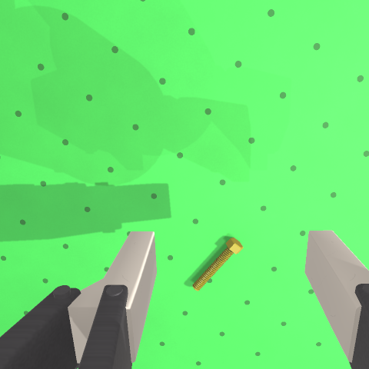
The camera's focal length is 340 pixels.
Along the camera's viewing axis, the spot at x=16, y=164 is 0.215 metres out.
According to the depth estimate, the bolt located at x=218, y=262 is 0.216 metres from the camera.
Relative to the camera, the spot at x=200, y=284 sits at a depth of 0.222 metres.
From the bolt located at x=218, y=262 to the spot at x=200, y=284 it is 0.020 metres.
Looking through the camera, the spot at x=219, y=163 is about 0.206 metres away.
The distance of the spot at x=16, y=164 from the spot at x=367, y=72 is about 0.214 metres.
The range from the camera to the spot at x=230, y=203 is 0.212 metres.
